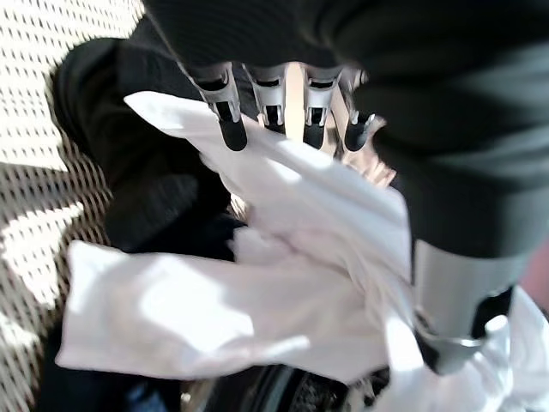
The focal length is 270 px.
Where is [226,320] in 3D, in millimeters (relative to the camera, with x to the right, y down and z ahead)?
(-34, 63, 170)

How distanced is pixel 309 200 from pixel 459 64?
0.360ft

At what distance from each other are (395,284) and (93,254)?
0.614ft

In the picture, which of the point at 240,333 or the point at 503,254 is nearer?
the point at 503,254

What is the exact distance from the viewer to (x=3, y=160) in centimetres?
16.5

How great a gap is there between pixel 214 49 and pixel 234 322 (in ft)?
0.49

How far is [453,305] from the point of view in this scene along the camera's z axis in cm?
6.9

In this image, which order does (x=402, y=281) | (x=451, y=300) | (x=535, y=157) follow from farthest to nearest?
(x=402, y=281) > (x=451, y=300) > (x=535, y=157)

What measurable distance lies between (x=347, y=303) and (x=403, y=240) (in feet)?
0.17

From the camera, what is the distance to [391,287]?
0.14 metres

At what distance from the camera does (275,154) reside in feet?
0.47

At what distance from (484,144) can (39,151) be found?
0.803 ft

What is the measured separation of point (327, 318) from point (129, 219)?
13.7 centimetres

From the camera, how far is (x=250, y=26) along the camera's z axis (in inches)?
2.35

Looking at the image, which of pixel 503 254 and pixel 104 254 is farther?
pixel 104 254

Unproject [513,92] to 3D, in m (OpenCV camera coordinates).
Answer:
(0.034, -0.019, 0.040)

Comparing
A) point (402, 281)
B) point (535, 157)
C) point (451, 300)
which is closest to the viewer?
point (535, 157)

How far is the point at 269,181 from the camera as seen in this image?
0.15 metres

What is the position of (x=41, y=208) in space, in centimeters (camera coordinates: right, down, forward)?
(-16.2, -0.9, 18.2)

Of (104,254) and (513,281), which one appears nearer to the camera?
(513,281)

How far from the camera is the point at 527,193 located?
48 millimetres

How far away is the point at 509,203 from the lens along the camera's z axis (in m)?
0.05

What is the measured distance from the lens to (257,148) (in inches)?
5.71
